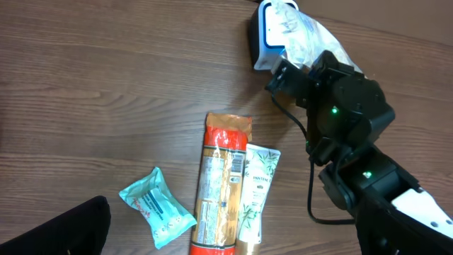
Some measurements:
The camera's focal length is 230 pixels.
[request] Looking at the gripper, is the green packet at <146, 195> off to its left or its right?
A. left
B. right
[reply] A
[request] Along the line the hand is pointing, how far ahead of the fingertips does the green packet at <146, 195> lie?
A. 239 mm
B. 116 mm
[reply] A
